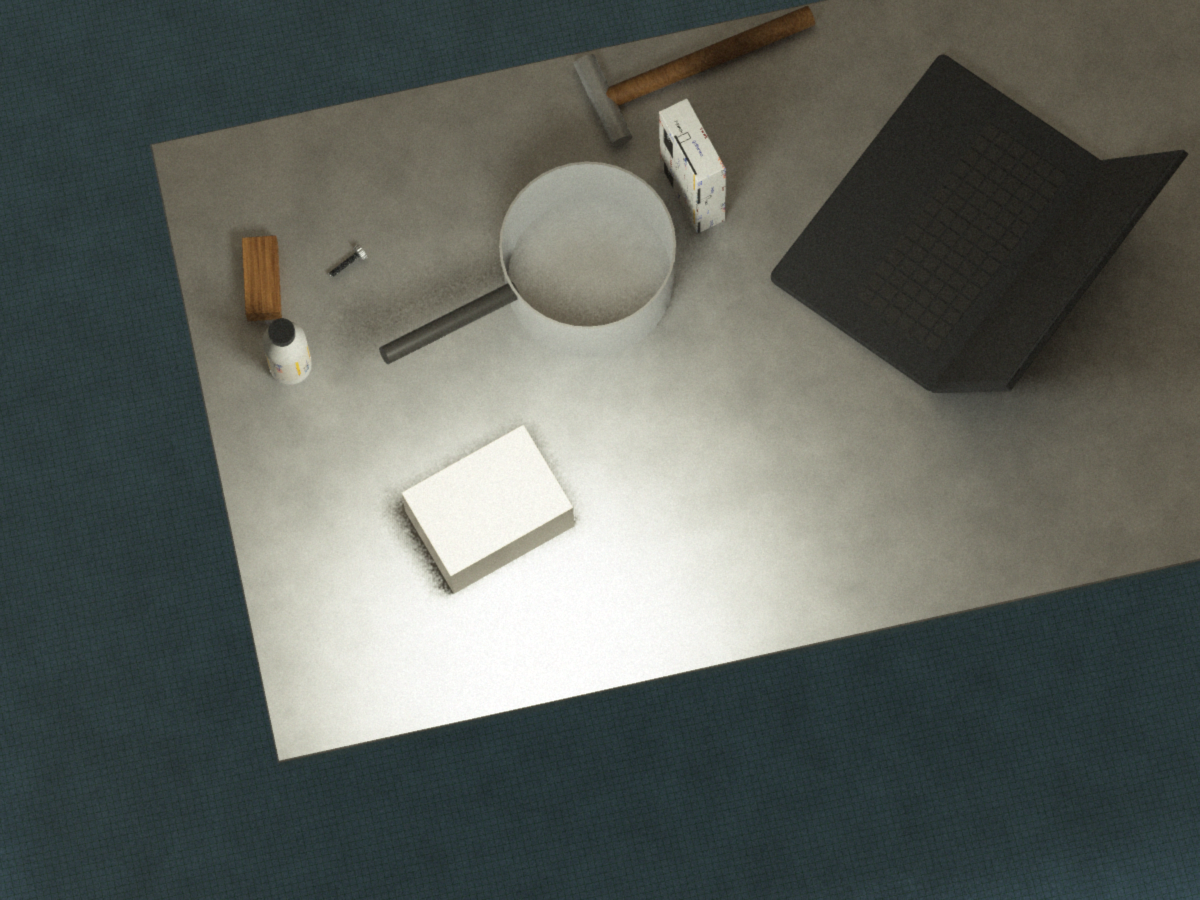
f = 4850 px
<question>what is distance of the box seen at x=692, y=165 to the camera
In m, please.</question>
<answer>The box seen at x=692, y=165 sits about 5.44 m away.</answer>
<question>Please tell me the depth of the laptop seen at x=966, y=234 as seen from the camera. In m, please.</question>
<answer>It's 5.58 m away.</answer>
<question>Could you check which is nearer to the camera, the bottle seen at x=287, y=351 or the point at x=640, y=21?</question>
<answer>The bottle seen at x=287, y=351 is the nearer one.</answer>
